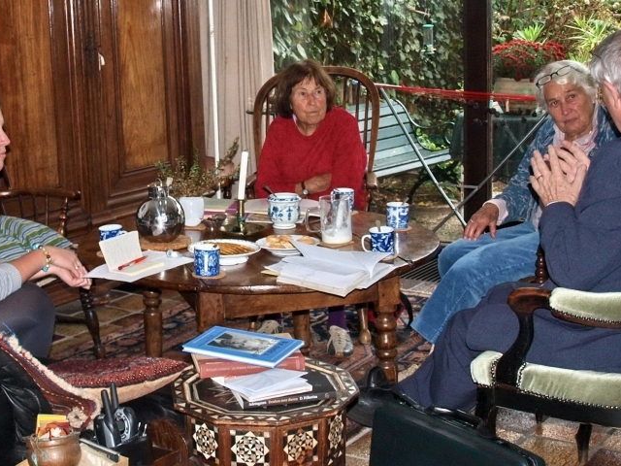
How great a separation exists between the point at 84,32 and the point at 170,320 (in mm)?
1415

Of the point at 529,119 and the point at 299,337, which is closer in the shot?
the point at 299,337

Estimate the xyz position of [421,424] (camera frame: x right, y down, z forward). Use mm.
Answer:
(250, 430, 2062)

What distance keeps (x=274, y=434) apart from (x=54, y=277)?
5.47ft

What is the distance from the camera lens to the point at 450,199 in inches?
209

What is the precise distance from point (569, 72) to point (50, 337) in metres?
2.00

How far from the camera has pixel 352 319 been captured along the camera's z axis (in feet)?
13.5

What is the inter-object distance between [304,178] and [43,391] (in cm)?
215

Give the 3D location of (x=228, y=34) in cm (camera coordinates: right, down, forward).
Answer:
(-42, -101, 466)

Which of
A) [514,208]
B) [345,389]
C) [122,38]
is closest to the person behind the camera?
[345,389]

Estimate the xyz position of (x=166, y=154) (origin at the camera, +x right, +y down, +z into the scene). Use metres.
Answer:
(-0.77, -0.42, 4.87)

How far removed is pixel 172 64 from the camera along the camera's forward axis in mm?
4812

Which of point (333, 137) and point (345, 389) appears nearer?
point (345, 389)

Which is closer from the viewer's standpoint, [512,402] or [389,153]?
[512,402]

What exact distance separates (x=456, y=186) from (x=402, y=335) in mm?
1488

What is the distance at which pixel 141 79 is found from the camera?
4643 mm

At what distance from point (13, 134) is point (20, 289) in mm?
1349

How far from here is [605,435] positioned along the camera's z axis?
295 cm

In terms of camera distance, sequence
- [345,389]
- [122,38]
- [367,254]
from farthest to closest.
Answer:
[122,38] → [367,254] → [345,389]

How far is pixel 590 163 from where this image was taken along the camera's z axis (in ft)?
7.52

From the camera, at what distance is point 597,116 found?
327cm

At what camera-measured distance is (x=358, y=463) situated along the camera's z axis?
2.78m

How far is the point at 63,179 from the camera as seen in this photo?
14.2 feet
